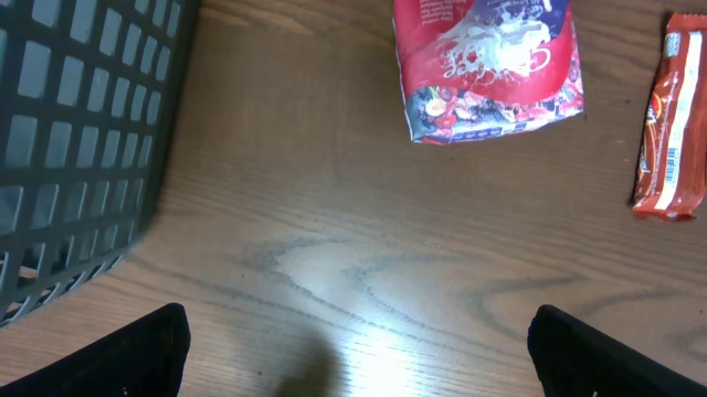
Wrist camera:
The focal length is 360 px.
I need to know if the spot at [653, 33] is closer than 140 mm to the camera. Write 1 for yes and 0 for no.
0

I need to know if the spot at [598, 307] is closer than 800 mm to the camera. Write 1 for yes and 0 for no.
1

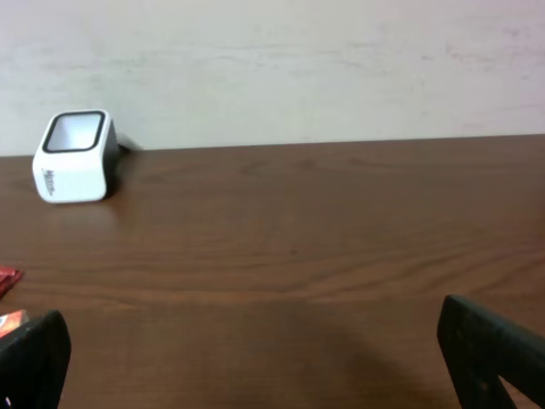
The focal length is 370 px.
I need to know if the spot at [149, 269] is closer than 280 mm to the camera. Write 1 for yes and 0 for no.
0

I need to know if the spot at [218, 209] is closer than 620 mm to the camera. Write 1 for yes and 0 for no.
1

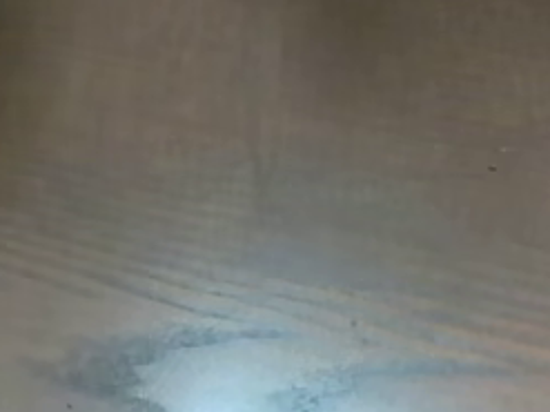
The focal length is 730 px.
I need to know if the spot at [495, 143] is closer than 140 mm to the camera. Write 1 for yes and 0 for no.
0

I need to know if the spot at [404, 390] is closer than 600 mm to the camera. Write 1 for yes and 0 for no.
1

